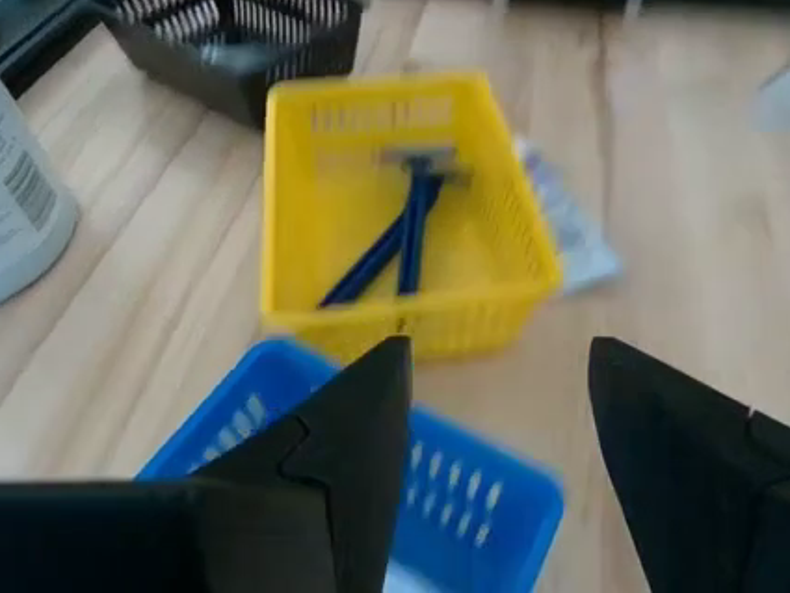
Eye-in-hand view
Is the width of the yellow bin near [339, 121] under 60 mm? True or false?
Answer:
false
Versus the yellow bin near [339, 121], is the blue bin near [484, 500] further right or further left in the image?
Answer:
right
The yellow bin near [339, 121] doesn't move, so does the blue bin near [484, 500] have to travel farther from the camera or closer to the camera to get to it?
Answer:
farther
Tell me whether the yellow bin near [339, 121] needs to go down or up in the image to reach the blue bin near [484, 500].
Answer:
down
